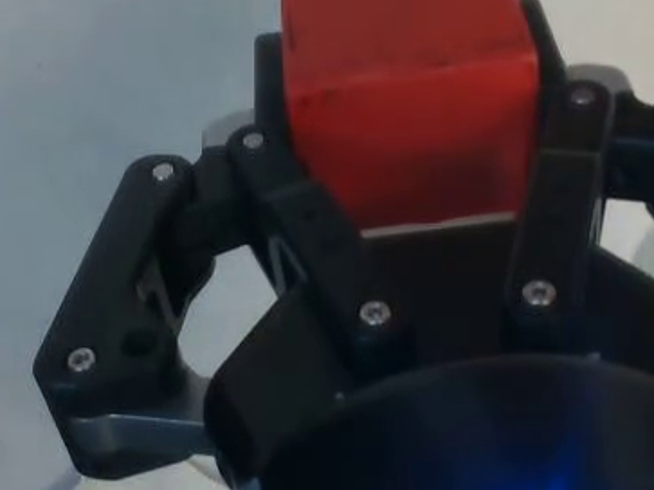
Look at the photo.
Operator: Let me know the depth of point <6, 303>.
Robot: 19.7 in
Operator: distance from point <244, 74> to point <206, 11>?
Robot: 1.2 in
Operator: how far is point <65, 177> from point <6, 303> in real life
Robot: 3.4 in
Operator: i need the depth for point <206, 11>
Robot: 15.3 in
